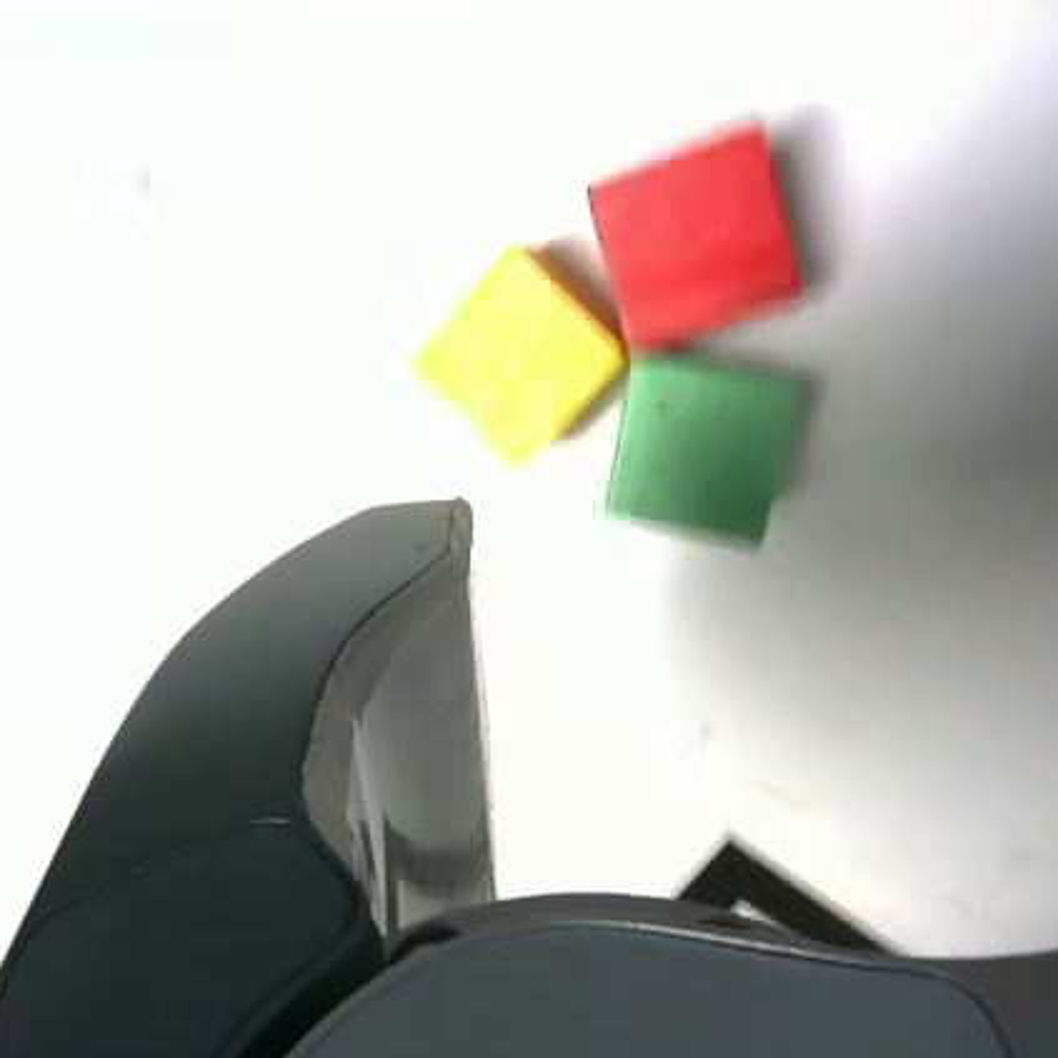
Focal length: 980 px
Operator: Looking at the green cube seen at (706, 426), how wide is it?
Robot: 4.1 cm
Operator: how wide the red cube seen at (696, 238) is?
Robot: 4.0 cm
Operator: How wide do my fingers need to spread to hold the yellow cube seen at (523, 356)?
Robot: 4.0 cm
